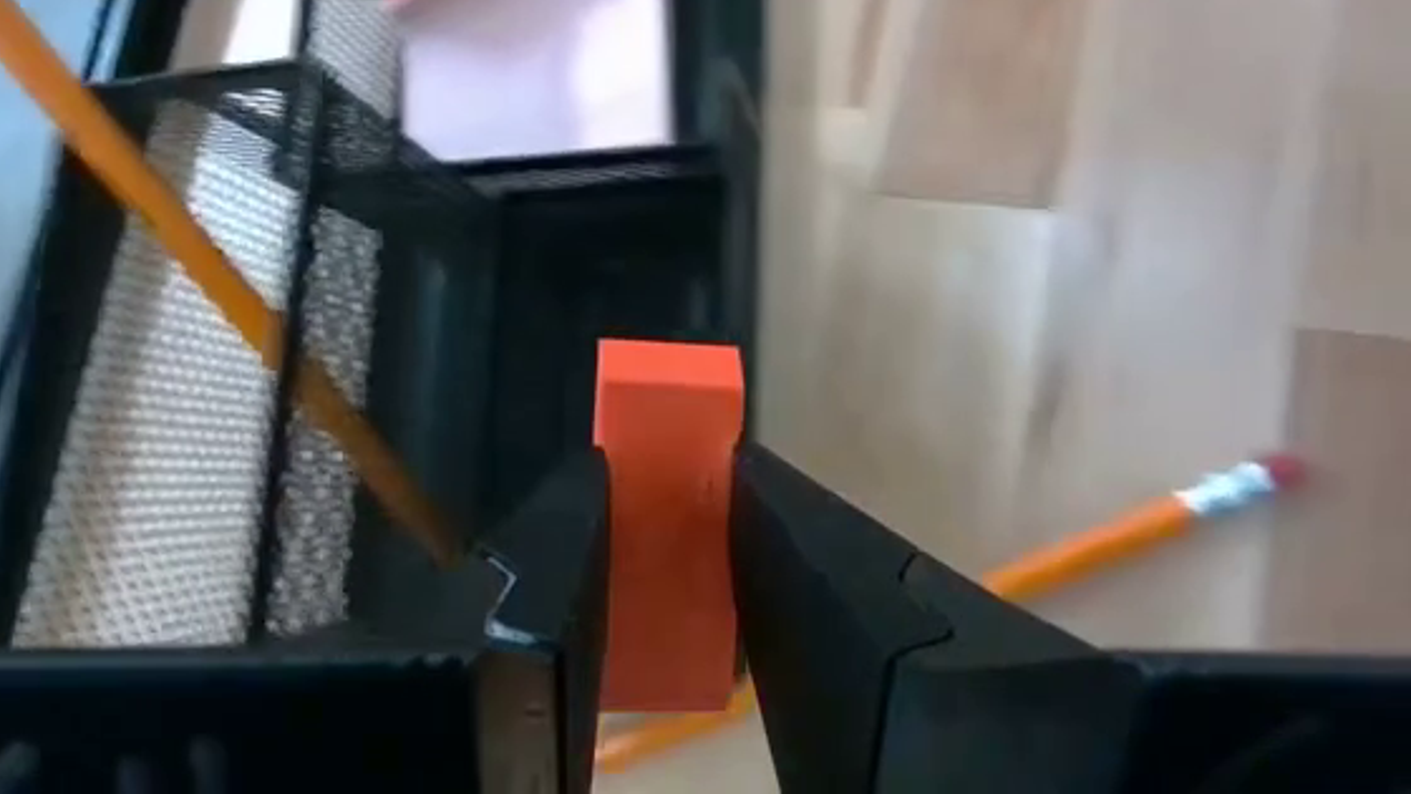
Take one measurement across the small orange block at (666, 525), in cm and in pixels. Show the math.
Real span ~ 4.6 cm
Opposite edges: (663, 712), (670, 345)
Span in the image = sqrt((670 - 663)**2 + (712 - 345)**2) = 367 px
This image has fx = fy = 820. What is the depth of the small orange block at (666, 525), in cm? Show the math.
Distance = focal length * real span / span in the image = 820 * 4.6 / 367 = 10.3 cm
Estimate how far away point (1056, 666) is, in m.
0.041
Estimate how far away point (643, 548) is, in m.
0.099
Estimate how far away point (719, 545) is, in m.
0.099
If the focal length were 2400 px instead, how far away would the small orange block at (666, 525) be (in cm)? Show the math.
Distance = focal length * real span / span in the image = 2400 * 4.6 / 367 = 30.1 cm
